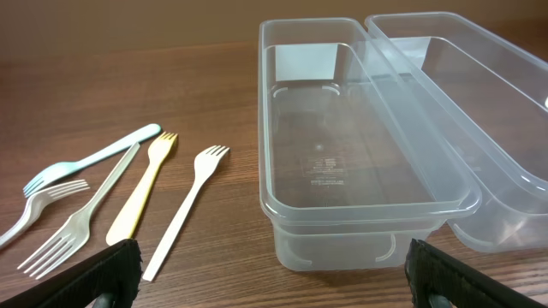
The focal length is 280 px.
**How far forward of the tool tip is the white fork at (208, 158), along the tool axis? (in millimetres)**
Approx. 204 millimetres.

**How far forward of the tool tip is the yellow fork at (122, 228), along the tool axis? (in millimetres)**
Approx. 131 millimetres.

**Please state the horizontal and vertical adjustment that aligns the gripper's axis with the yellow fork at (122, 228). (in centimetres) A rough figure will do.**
Left 14 centimetres, then down 10 centimetres.

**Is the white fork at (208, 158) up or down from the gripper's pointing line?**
Down.

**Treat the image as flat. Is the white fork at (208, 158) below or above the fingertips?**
Above.

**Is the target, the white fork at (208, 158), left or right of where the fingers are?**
Left.

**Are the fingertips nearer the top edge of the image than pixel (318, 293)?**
Yes.

